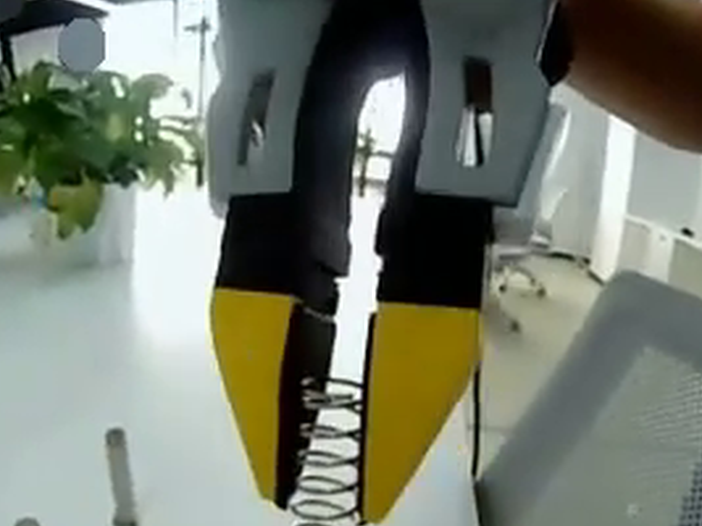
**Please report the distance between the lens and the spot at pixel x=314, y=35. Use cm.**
around 13.0 cm

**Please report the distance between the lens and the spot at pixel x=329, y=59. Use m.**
around 0.132 m

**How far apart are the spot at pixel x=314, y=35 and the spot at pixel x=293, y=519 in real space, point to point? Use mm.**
around 248 mm

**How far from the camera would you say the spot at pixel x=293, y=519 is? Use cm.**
around 28.0 cm

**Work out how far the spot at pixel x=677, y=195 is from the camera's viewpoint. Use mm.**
around 3936 mm

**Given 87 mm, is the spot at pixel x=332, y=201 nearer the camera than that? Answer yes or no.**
no

